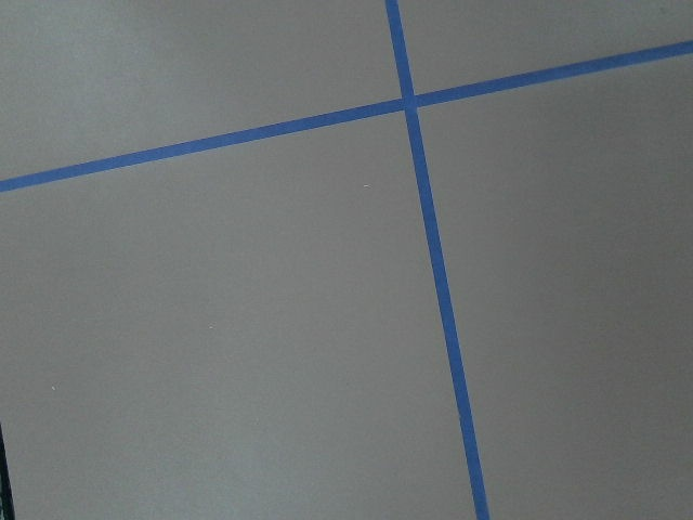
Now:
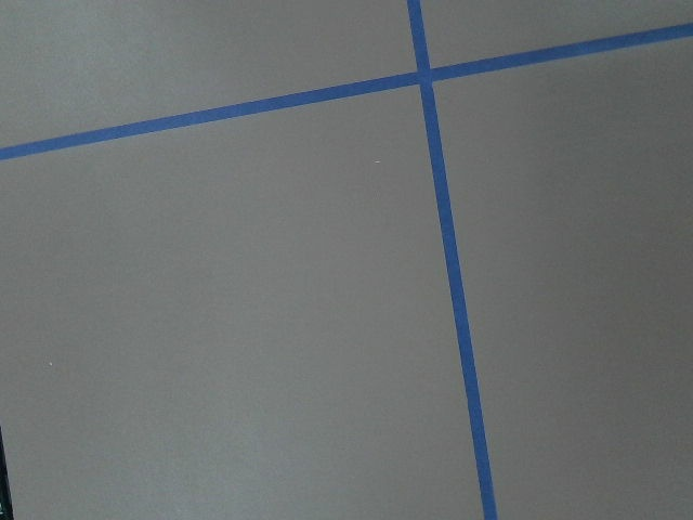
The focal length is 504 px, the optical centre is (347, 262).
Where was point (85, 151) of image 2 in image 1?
[85, 181]
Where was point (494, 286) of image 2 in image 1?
[482, 302]
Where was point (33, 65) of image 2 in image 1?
[34, 100]
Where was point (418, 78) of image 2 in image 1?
[403, 104]
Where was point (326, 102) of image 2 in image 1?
[316, 129]
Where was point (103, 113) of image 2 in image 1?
[102, 144]
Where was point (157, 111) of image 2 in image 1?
[154, 141]
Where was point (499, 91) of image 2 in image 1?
[481, 115]
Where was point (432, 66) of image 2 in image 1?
[416, 93]
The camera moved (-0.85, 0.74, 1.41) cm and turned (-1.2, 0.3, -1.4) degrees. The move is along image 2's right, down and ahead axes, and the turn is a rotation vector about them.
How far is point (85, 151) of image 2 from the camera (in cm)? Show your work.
Match in image 1: (85, 181)
Lens distortion: small
With the camera's turn undone = (85, 181) rotated by (1.2, -0.3, 1.4) degrees = (83, 163)
Disparity in y = 163 - 151 = 12 px
Pixels from centre = 163 - 262 = -99 px
Depth = (focal length * move down - pixels from centre * move ahead) / disparity = (504 * 0.74 - (-99) * 1.41) / 12 = (372.96 - (-139.59)) / 12 = 512.55 / 12 = 42.7 cm
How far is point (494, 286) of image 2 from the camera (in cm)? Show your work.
Match in image 1: (482, 302)
Lens distortion: small
With the camera's turn undone = (482, 302) rotated by (1.2, -0.3, 1.4) degrees = (478, 295)
Disparity in x = 478 - 494 = -16 px
Pixels from centre = 478 - 347 = 131 px
Depth = (focal length * move right - pixels from centre * move ahead) / disparity = (504 * (-0.85) - 131 * 1.41) / (-16) = (-428.4 - 184.71) / (-16) = -613.11 / (-16) = 38.3 cm
